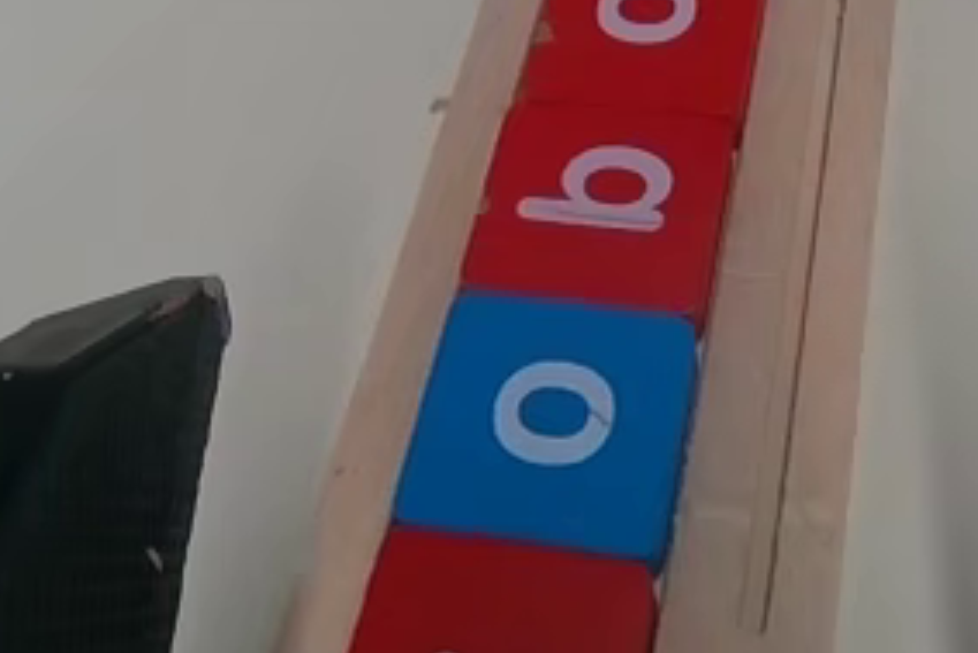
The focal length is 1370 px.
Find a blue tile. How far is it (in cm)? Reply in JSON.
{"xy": [558, 402], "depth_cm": 14.4}
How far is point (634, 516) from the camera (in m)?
0.135
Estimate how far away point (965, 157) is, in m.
0.189
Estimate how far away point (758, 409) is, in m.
0.151
